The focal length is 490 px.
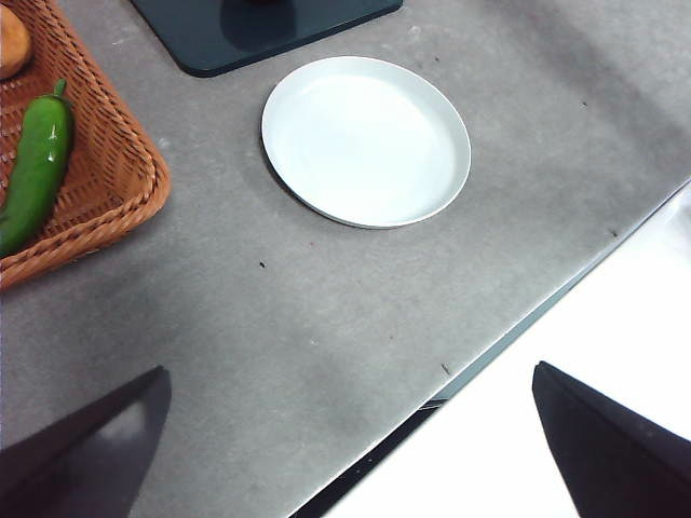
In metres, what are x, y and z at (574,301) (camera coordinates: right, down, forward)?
(0.184, 0.035, 0.410)

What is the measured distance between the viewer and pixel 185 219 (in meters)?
0.379

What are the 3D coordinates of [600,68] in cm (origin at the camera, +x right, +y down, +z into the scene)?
(27.9, -21.6, 55.5)

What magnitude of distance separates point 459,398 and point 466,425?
0.062ft

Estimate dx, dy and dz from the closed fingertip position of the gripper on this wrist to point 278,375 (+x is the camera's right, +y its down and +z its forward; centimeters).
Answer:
(-5.3, 5.0, 21.6)

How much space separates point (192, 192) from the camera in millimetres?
390

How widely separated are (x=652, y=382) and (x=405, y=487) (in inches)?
8.63

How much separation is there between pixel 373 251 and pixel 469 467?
0.172 metres

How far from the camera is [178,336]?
0.339 m

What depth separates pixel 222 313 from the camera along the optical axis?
35.2 centimetres

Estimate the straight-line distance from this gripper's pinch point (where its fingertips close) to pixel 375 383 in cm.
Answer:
23.4

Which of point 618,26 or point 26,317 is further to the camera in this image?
point 618,26

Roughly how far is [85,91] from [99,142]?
0.037 meters

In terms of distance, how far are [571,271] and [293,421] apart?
0.266m

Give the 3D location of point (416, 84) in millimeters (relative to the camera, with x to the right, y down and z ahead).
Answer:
(60, -168, 470)

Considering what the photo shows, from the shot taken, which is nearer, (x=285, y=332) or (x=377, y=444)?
(x=377, y=444)

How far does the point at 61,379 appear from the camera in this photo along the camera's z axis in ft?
1.028

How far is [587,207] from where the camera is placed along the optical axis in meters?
0.460

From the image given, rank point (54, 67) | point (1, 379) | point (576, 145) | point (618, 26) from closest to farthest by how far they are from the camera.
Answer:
1. point (1, 379)
2. point (54, 67)
3. point (576, 145)
4. point (618, 26)

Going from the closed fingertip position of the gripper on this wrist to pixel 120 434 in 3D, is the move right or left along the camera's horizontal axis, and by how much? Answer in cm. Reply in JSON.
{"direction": "left", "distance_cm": 4.8}

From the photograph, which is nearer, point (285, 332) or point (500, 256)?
point (285, 332)

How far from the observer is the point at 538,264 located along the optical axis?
1.378 feet

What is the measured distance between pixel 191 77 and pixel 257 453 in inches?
12.85

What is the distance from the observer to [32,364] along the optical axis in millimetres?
314

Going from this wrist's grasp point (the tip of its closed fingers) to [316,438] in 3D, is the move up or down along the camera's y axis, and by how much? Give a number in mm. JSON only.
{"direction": "down", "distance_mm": 89}

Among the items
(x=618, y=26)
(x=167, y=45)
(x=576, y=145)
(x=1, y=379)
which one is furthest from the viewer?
(x=618, y=26)

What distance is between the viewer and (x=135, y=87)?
0.425m
